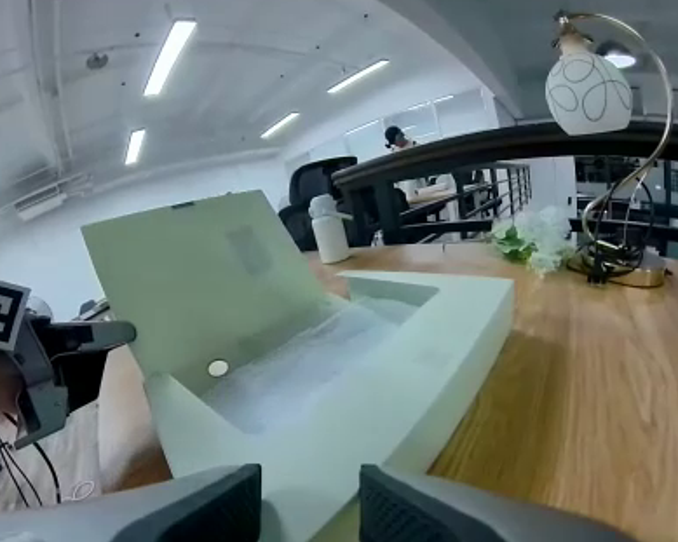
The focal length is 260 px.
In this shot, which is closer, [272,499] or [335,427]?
[272,499]

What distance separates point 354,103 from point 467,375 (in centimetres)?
647.1

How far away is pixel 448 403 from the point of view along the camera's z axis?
14.8 centimetres

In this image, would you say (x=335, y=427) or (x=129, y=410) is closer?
(x=335, y=427)

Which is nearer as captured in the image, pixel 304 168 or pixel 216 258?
pixel 216 258

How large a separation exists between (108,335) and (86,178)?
6.042 m

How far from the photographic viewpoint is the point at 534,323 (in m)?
0.272

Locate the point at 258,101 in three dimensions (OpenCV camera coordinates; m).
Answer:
(-1.511, -3.507, 4.999)

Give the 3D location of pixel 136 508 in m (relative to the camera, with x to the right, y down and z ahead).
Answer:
(-0.056, 0.063, 0.041)

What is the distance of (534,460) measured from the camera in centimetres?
12.5

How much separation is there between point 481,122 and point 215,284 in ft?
19.332

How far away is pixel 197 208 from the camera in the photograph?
352 millimetres

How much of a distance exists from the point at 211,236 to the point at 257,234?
0.229 ft

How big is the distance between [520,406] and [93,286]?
612.6 cm

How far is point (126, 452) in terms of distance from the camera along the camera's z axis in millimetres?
183

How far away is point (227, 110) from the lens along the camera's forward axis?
4.792 m

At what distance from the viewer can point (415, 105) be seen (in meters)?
4.991

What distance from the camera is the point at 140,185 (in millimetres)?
4563

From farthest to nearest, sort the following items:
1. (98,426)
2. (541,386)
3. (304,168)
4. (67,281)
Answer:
(67,281) > (304,168) > (98,426) > (541,386)

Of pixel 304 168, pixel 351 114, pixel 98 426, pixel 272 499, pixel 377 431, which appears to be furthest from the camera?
pixel 351 114

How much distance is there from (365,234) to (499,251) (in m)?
0.608

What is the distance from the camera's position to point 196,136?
5111 millimetres

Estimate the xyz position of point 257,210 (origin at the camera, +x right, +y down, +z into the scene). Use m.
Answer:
(-0.128, -0.100, 0.413)
